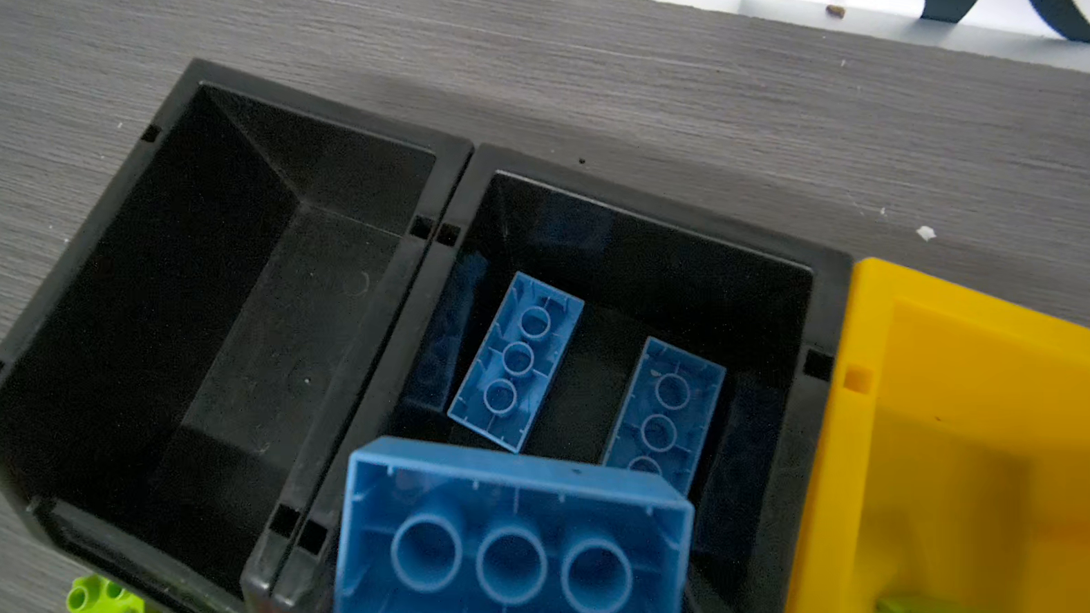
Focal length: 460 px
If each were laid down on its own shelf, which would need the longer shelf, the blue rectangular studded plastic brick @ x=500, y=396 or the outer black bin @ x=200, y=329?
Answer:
the outer black bin
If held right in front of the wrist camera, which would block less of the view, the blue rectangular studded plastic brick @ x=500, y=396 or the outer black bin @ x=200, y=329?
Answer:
the blue rectangular studded plastic brick
